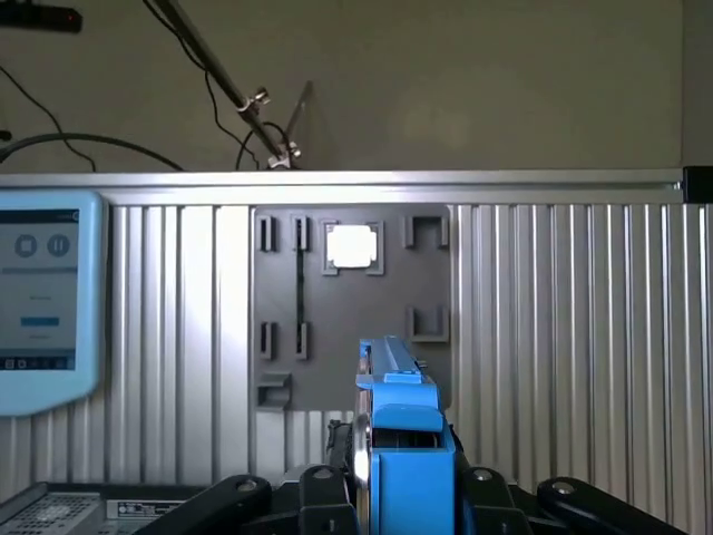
So how far away from us is the holder at (368, 318) in this picture in mm?
Answer:
461 millimeters.
The disk at (362, 450) — depth in mm?
Answer:
111 millimeters.
How far is the table at (557, 334) from me, looking through this camera in mm?
Answer:
462 millimeters.
Note to self: check how much farther pixel (670, 50) is from the camera than pixel (126, 251). (Unit: mm)
Answer:
812 millimeters.
